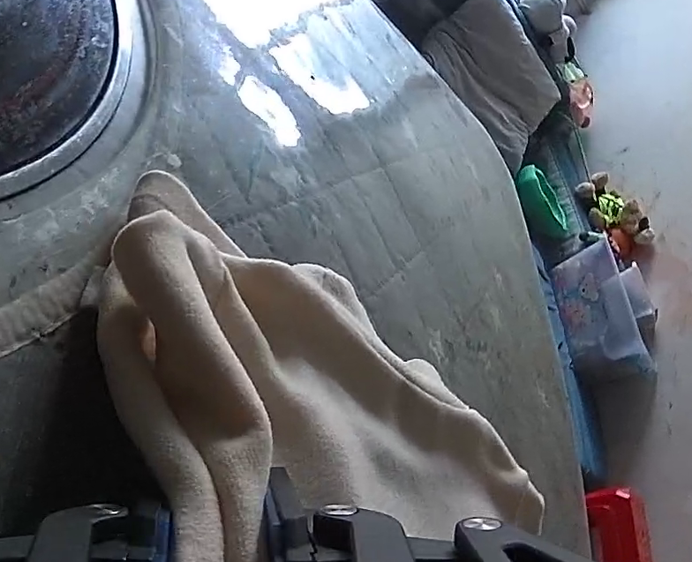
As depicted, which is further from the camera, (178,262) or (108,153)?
(108,153)

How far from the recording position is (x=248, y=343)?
17.9cm

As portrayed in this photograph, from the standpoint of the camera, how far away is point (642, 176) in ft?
8.096

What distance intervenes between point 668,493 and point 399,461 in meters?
2.057

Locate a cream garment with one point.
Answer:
[270, 373]

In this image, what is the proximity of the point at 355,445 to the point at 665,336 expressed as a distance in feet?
7.383

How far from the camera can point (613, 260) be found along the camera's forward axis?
2.091 meters

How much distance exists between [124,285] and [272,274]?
0.049 meters

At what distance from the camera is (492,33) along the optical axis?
217.2 cm

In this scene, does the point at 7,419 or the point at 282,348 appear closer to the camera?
the point at 7,419

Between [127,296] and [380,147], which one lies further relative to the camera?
[380,147]

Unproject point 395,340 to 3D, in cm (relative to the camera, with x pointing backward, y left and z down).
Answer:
(-32.2, -2.5, 2.9)

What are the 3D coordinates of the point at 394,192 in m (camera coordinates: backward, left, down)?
(-0.403, -0.031, -0.054)

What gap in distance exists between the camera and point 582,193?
2405mm

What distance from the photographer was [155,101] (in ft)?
0.780

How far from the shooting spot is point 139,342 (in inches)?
5.95

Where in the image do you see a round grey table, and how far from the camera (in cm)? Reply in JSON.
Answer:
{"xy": [304, 73], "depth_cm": 36.7}

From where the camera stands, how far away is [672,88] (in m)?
2.531

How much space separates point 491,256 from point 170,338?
42.6 cm
